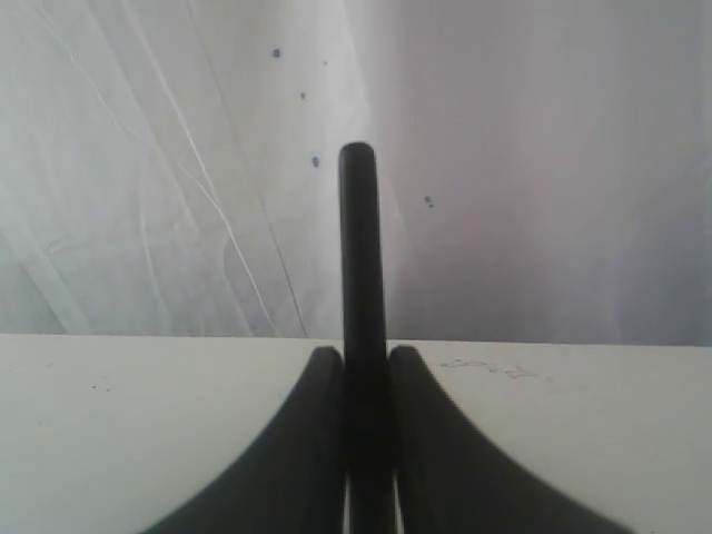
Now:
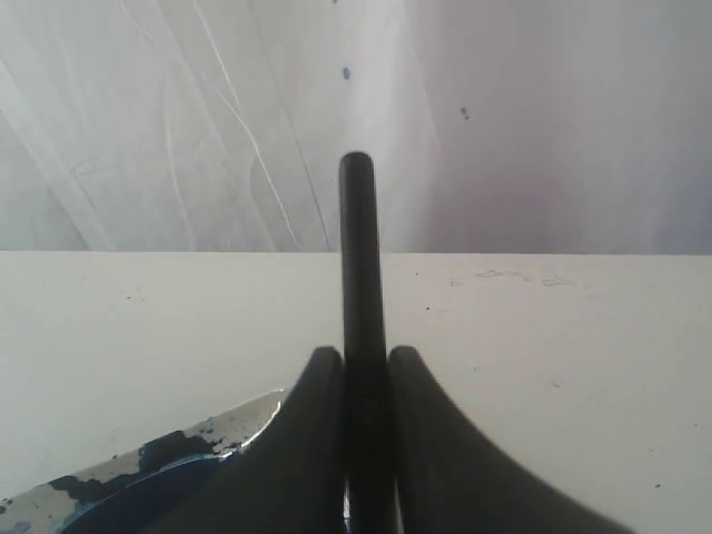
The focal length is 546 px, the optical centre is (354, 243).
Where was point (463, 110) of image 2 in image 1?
[427, 199]
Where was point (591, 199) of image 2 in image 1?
[555, 284]
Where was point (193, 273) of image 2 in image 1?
[161, 358]
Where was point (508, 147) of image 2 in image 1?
[473, 233]
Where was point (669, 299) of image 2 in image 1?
[630, 394]
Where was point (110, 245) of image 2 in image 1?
[82, 322]
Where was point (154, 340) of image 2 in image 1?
[116, 435]
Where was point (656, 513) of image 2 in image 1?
out of view
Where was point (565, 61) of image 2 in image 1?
[521, 156]
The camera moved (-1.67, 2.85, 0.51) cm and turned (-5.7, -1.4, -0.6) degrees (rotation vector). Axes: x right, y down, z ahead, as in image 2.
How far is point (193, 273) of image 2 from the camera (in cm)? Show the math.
Match in image 1: (161, 358)
Lens distortion: small
With the camera's turn undone = (161, 358) rotated by (5.7, 1.4, 0.6) degrees = (178, 300)
Shift in y = 300 - 273 = 27 px
Pixels from centre = 300 - 243 = 57 px
Depth = (focal length × move down - pixels from centre × move ahead) / shift = (546 × 2.85 - 57 × 0.51) / 27 = (1556.1 - 29.07) / 27 = 1527.03 / 27 = 56.6 cm
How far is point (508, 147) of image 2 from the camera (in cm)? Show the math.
Match in image 1: (473, 233)
Lens distortion: small
With the camera's turn undone = (473, 233) rotated by (5.7, 1.4, 0.6) degrees = (488, 180)
Shift in y = 180 - 147 = 33 px
Pixels from centre = 180 - 243 = -63 px
Depth = (focal length × move down - pixels from centre × move ahead) / shift = (546 × 2.85 - (-63) × 0.51) / 33 = (1556.1 - (-32.13)) / 33 = 1588.23 / 33 = 48.1 cm
